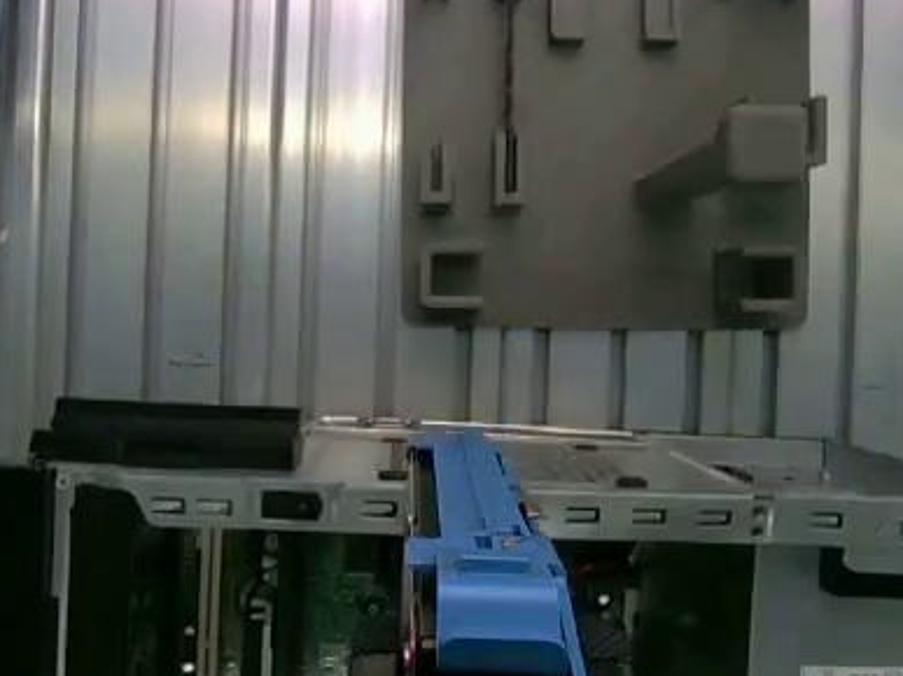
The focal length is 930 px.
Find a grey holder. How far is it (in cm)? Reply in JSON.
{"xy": [617, 120], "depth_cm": 47.1}
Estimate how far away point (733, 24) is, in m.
0.472
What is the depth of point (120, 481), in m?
0.299
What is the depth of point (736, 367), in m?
0.480
